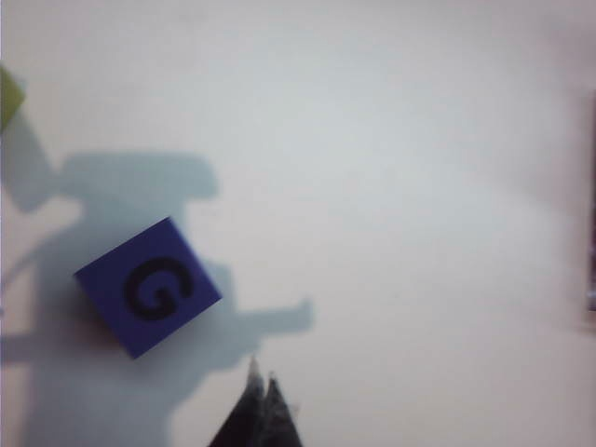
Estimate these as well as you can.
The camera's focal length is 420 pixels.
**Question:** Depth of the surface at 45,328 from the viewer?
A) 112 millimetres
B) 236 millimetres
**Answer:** B

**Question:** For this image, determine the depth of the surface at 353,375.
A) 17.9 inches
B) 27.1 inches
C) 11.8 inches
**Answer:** C

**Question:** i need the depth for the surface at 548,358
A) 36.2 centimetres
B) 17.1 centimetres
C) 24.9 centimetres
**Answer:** A

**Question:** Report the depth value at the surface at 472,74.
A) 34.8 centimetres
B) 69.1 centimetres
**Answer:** A

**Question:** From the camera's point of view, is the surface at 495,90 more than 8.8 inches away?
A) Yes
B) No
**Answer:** A

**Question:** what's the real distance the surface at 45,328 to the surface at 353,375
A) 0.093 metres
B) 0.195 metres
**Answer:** B

